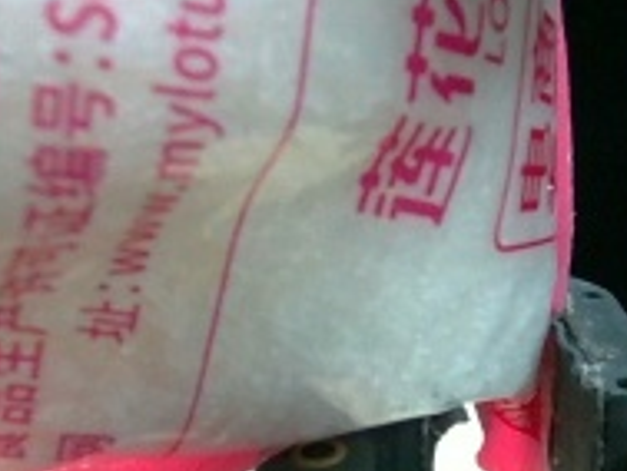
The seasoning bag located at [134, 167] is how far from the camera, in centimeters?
5.8 cm
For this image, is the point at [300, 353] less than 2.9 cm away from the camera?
no
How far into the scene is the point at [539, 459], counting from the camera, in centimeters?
8.7 cm
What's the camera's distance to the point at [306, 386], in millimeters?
69 mm
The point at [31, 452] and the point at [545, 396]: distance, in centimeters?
5.7 cm
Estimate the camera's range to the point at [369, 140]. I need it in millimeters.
63 mm
